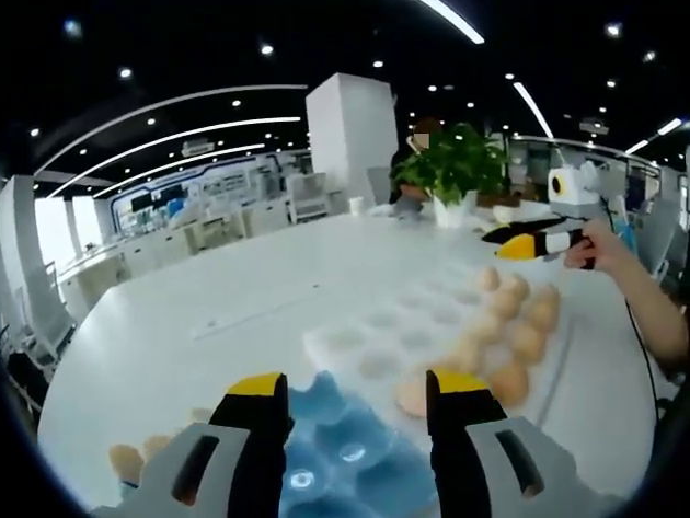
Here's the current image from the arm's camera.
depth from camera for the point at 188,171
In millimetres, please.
4768mm
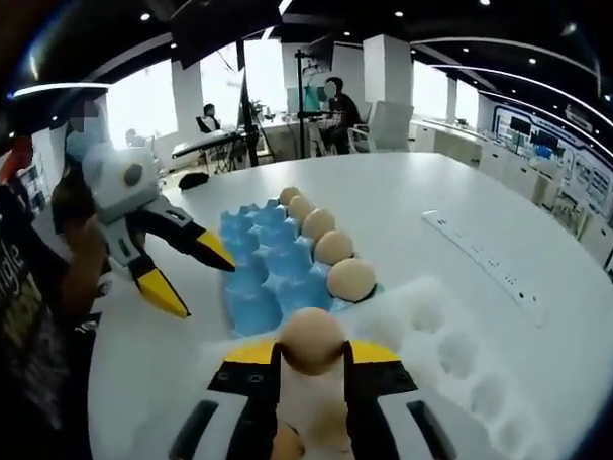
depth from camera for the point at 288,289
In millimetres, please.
197mm
